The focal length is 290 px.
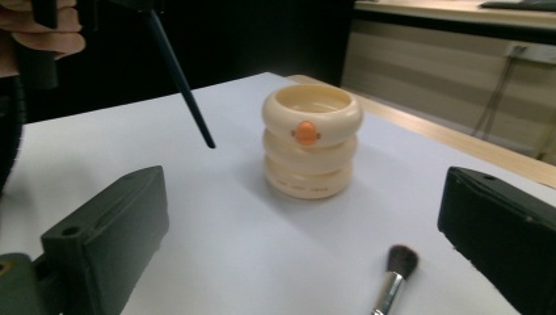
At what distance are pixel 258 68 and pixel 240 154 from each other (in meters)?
0.824

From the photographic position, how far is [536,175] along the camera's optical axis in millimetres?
378

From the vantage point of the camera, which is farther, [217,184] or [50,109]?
[50,109]

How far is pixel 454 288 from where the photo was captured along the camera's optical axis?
0.722 feet

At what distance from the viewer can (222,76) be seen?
104.1 cm

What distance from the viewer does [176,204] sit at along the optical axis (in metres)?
0.299

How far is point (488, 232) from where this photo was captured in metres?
0.072

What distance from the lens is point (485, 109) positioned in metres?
1.294

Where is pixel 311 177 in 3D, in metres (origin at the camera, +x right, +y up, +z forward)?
(0.034, -0.021, 0.286)

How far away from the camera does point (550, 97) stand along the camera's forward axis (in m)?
1.127

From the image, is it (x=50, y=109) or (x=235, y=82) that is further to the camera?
(x=50, y=109)

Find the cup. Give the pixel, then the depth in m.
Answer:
(312, 139), 0.253 m

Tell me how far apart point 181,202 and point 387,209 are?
0.707ft

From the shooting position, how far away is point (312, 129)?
25.0 cm

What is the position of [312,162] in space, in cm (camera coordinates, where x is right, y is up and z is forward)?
(3.3, -0.5, 27.3)

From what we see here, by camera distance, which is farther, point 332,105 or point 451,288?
point 332,105

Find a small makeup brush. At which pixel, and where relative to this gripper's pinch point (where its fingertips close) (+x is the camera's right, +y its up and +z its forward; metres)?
[395,276], offset (0.081, -0.085, 0.104)

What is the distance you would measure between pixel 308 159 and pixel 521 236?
21.0 centimetres

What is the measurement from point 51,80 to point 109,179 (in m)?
0.138
